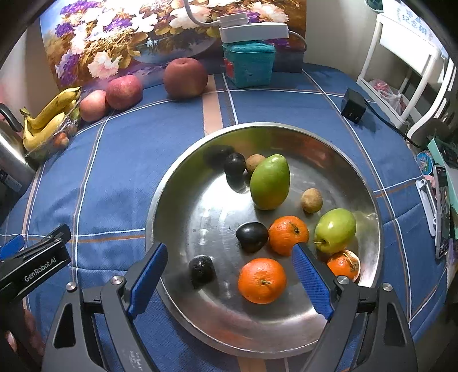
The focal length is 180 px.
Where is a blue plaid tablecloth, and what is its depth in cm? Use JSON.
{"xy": [119, 160], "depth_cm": 21.3}
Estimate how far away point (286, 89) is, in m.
0.273
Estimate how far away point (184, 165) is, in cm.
17.0
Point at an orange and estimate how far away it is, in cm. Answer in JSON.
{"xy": [343, 264], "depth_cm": 12.3}
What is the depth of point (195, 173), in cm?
18.1
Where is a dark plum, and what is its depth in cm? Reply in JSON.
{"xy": [234, 163], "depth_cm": 18.0}
